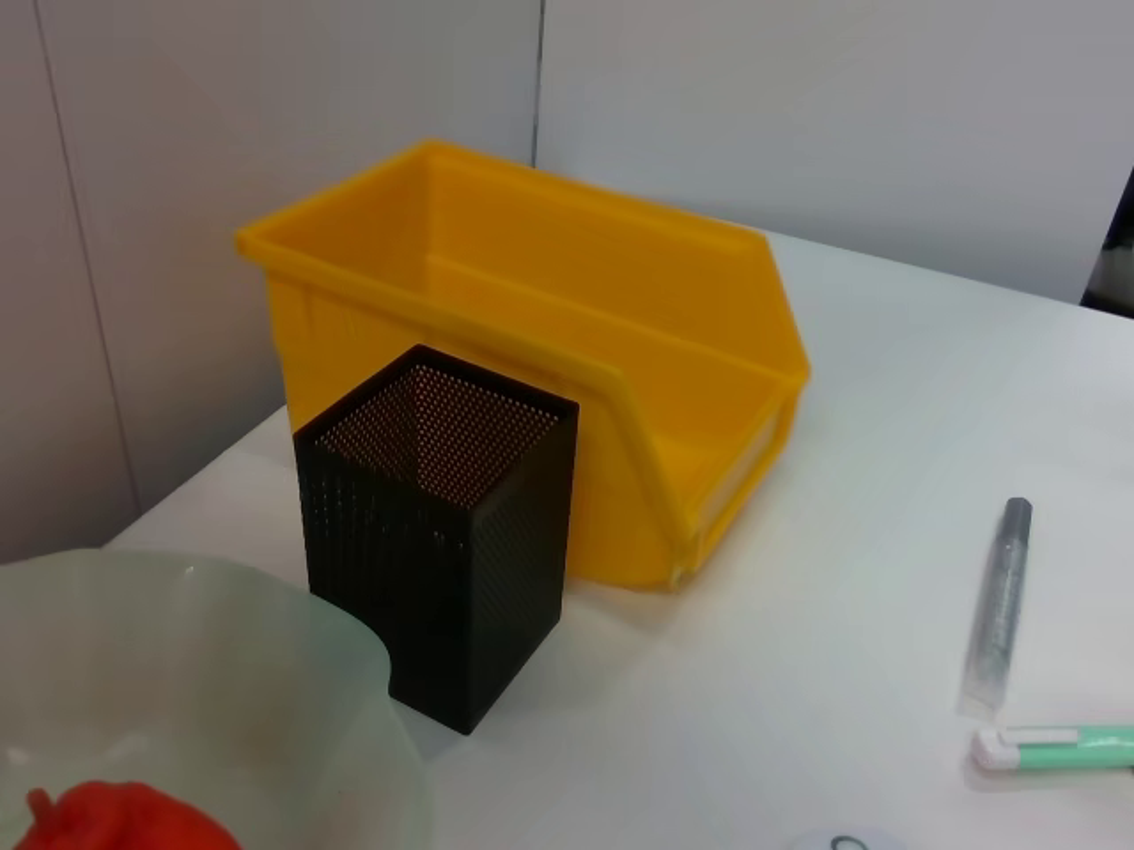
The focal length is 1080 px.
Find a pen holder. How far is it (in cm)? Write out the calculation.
Location: (434, 473)
Endpoints: (411, 706), (443, 355)
Size in pixels = √((443 - 411)² + (706 - 355)²) = 352 px
True size ≈ 13.1 cm
Distance = focal length × true size / size in pixels = 1080 × 13.1 / 352 = 40.2 cm
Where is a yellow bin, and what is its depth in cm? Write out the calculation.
Location: (644, 310)
Endpoints: (270, 291), (785, 438)
Size in pixels = √((785 - 270)² + (438 - 291)²) = 536 px
True size ≈ 23.9 cm
Distance = focal length × true size / size in pixels = 1080 × 23.9 / 536 = 48.2 cm
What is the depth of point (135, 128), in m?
0.473
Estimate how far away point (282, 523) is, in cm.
48.5
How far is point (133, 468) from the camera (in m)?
0.535
